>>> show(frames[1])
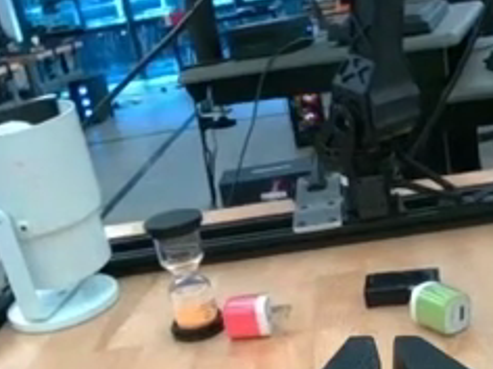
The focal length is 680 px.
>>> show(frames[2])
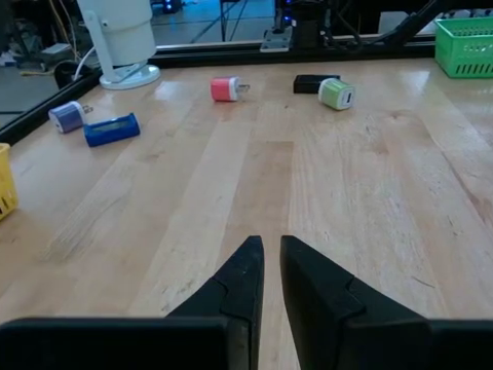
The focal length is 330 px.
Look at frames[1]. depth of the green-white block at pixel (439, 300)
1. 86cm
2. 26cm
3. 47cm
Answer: 3
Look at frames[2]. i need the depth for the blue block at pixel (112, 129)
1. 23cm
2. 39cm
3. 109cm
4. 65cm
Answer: 2
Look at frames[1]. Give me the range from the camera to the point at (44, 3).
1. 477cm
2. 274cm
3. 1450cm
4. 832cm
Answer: 1
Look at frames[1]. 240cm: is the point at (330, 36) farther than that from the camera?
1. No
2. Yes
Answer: 1
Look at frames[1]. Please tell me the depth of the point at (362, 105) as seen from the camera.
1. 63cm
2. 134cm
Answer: 1
